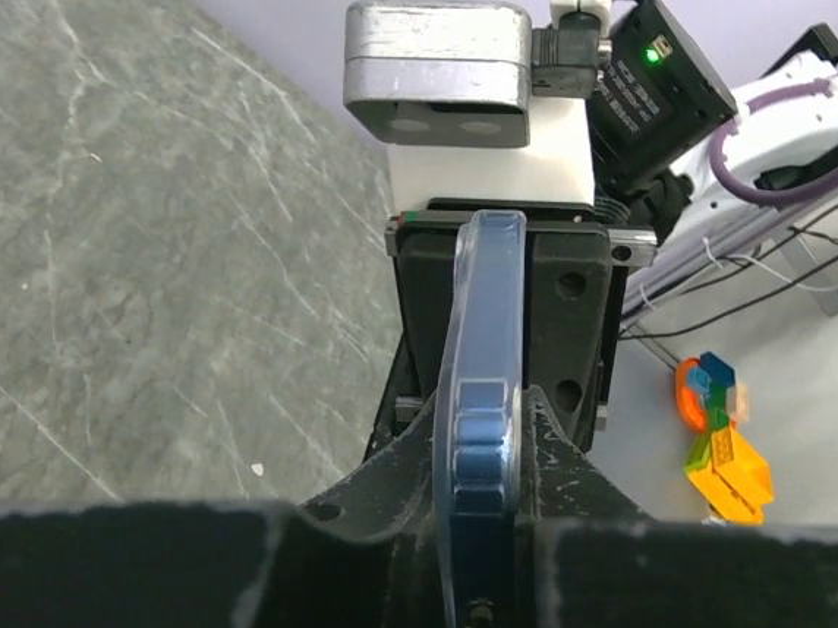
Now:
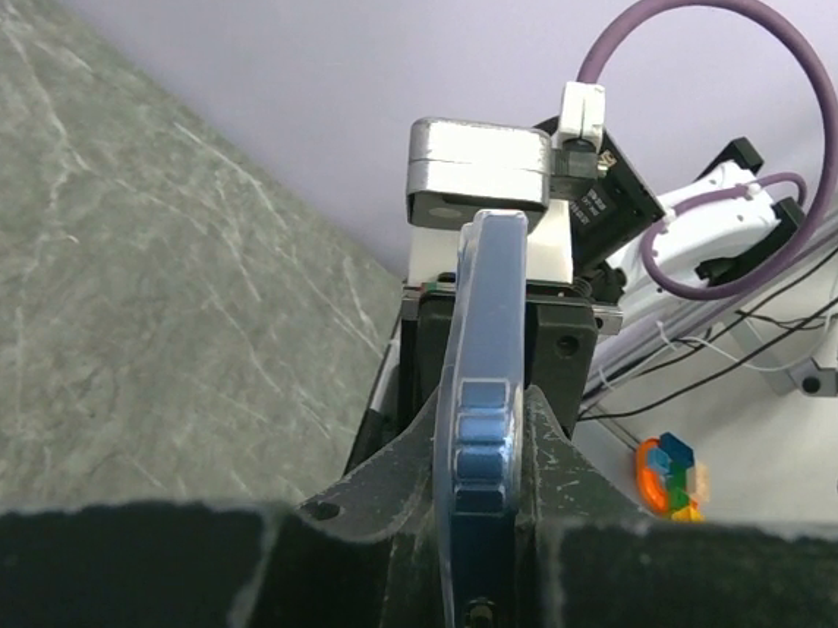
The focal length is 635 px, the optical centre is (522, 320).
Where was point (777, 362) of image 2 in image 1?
[829, 281]
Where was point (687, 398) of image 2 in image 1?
[732, 319]
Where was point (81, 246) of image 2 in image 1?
[104, 165]
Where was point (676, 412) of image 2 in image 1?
[718, 331]
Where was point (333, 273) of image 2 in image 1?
[365, 189]
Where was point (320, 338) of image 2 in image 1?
[354, 258]
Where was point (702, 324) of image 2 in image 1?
[751, 241]
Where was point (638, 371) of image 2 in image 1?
[681, 289]
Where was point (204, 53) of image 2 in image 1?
out of view
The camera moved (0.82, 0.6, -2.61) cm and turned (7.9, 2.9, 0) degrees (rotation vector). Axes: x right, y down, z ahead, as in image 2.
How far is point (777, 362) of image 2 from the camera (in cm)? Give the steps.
In image 1: (829, 281)
Lens distortion: small
Corrected for the turn = (829, 281) rotated by (-7.9, -2.9, 0) degrees = (791, 369)
Disparity in x = 791 - 777 = 14 px
Pixels from centre = 791 - 522 = 269 px
Depth = (focal length * move right - pixels from centre * move ahead) / disparity = (635 * 0.82 - 269 * (-2.61)) / 14 = (520.7 - (-702.09)) / 14 = 1222.79 / 14 = 87.3 cm
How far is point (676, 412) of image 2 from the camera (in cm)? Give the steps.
In image 1: (718, 331)
Lens distortion: small
Corrected for the turn = (718, 331) rotated by (-7.9, -2.9, 0) degrees = (685, 419)
Disparity in x = 685 - 676 = 9 px, too small to triangulate
Estimated depth: about 116.5 cm
